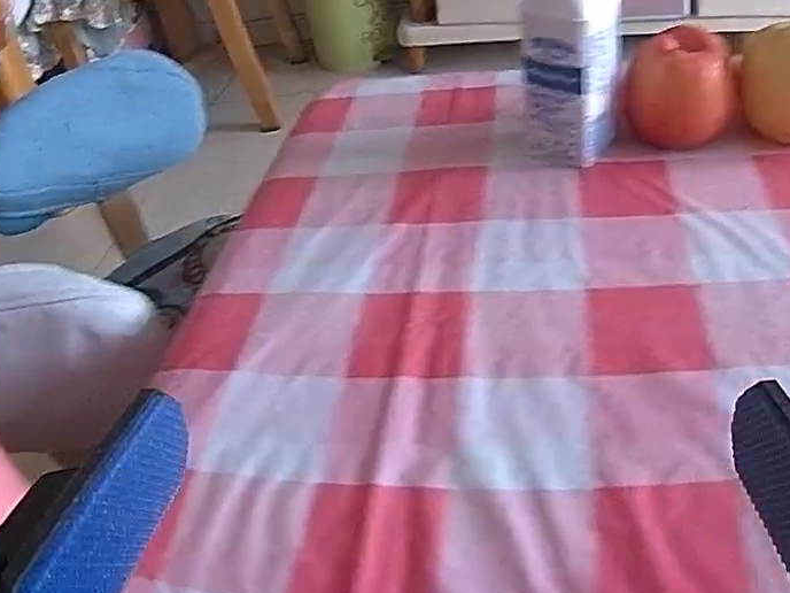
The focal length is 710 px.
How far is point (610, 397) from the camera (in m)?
0.286
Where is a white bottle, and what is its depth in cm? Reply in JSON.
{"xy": [572, 1], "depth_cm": 37.3}
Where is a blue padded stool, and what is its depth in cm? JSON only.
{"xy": [106, 126], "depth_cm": 64.3}
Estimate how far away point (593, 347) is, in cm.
31.1
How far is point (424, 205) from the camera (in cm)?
41.7
